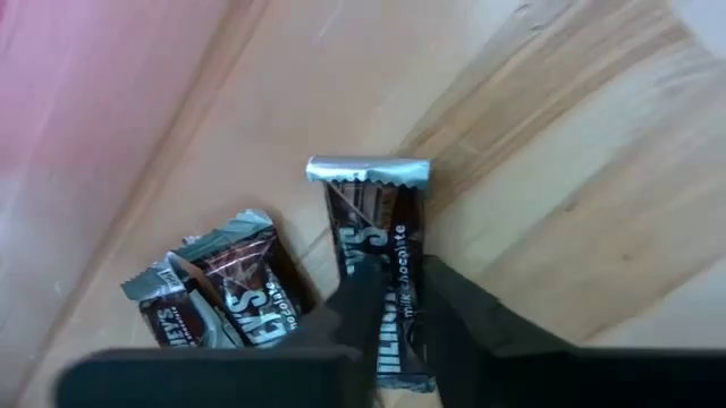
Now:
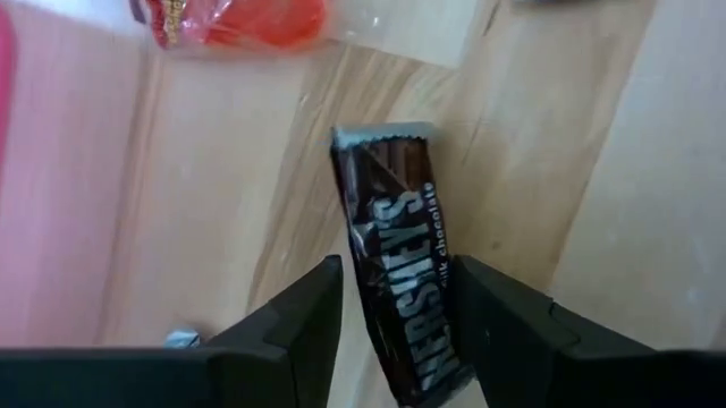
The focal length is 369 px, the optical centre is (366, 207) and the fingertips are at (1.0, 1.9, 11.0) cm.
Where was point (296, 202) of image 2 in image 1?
[449, 132]
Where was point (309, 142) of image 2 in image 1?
[498, 72]
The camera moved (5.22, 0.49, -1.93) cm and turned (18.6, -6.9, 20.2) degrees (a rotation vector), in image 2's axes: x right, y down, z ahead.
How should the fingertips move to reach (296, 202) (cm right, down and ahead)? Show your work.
In image 1: (449, 132)
Lens distortion: small
With the camera's turn undone = (449, 132) rotated by (-18.6, 6.9, -20.2) degrees = (483, 218)
Parallax in x = 483 - 296 = 187 px
Pixels from centre = 483 - 366 = 117 px
Depth = (focal length · move right - pixels from centre · move ahead) / parallax = (369 · 5.22 - 117 · (-1.93)) / 187 = (1926.18 - (-225.81)) / 187 = 2151.99 / 187 = 11.5 cm
Right of the camera = (x - centre x) · depth / focal length = (296 - 366) · 11.5 / 369 = -2.2 cm
Down from the camera = (y - centre y) · depth / focal length = (202 - 207) · 11.5 / 369 = -0.2 cm
From the fingertips = (right, down, depth) - fingertips = (-2.2, -0.2, 11.5) - (1.0, 1.9, 11.0) = (-3.2, -2.1, 0.5) cm
Would closing now pinch that exact spot? maybe
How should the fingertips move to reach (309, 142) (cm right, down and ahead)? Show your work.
In image 1: (498, 72)
Lens distortion: small
With the camera's turn undone = (498, 72) rotated by (-18.6, 6.9, -20.2) degrees = (504, 150)
Parallax in x = 504 - 309 = 195 px
Pixels from centre = 504 - 366 = 138 px
Depth = (focal length · move right - pixels from centre · move ahead) / parallax = (369 · 5.22 - 138 · (-1.93)) / 195 = (1926.18 - (-266.34)) / 195 = 2192.52 / 195 = 11.2 cm
Right of the camera = (x - centre x) · depth / focal length = (309 - 366) · 11.2 / 369 = -1.7 cm
Down from the camera = (y - centre y) · depth / focal length = (142 - 207) · 11.2 / 369 = -2.0 cm
From the fingertips = (right, down, depth) - fingertips = (-1.7, -2.0, 11.2) - (1.0, 1.9, 11.0) = (-2.7, -3.9, 0.2) cm
Would closing now pinch that exact spot? no
